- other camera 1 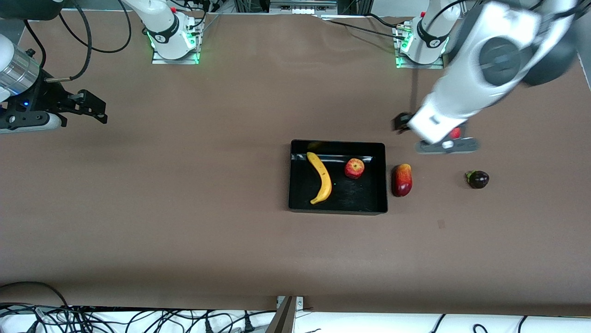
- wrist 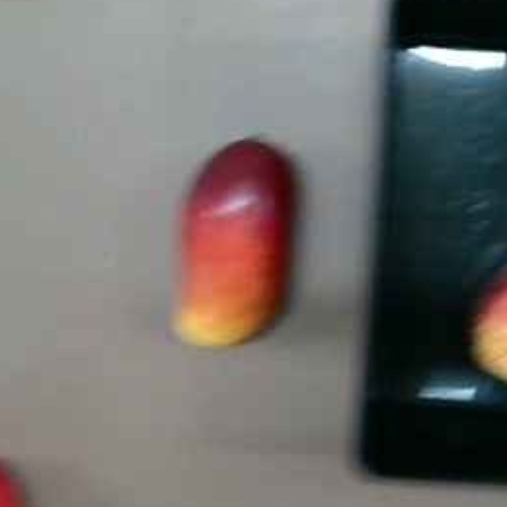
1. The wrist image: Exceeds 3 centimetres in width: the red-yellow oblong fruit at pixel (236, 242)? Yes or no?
yes
